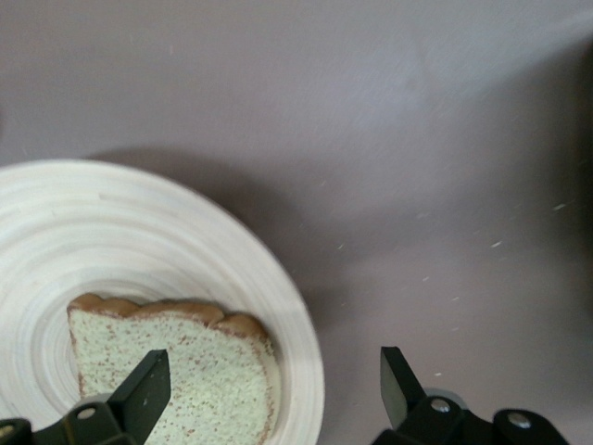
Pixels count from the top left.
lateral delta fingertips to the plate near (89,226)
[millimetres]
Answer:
left by 126 millimetres
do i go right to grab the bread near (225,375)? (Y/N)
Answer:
N
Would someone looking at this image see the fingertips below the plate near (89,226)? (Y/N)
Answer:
Y
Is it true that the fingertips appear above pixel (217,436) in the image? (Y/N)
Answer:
Y
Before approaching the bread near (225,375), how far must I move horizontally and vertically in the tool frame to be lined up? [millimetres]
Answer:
left by 38 millimetres / down by 52 millimetres
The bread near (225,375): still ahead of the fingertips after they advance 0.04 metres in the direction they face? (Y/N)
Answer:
Y
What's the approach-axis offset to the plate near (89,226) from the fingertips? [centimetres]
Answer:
7.7 centimetres
